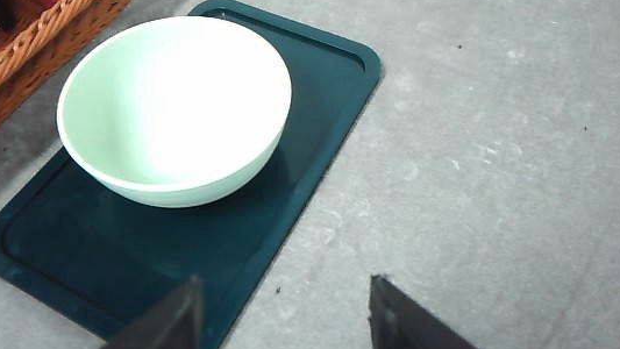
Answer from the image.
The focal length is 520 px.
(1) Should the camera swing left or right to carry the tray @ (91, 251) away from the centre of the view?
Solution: right
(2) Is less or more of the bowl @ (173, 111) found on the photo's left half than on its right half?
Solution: more
